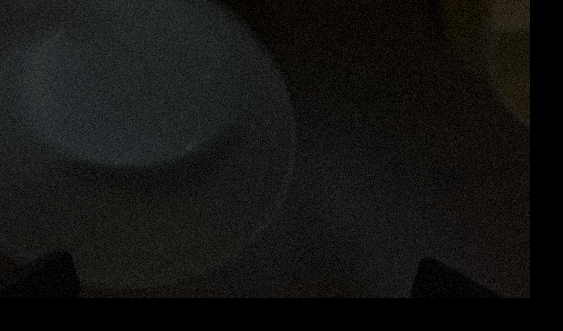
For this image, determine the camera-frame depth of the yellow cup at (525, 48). about 16.0 cm
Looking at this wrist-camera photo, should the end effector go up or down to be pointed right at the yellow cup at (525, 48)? up
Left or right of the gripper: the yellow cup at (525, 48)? right
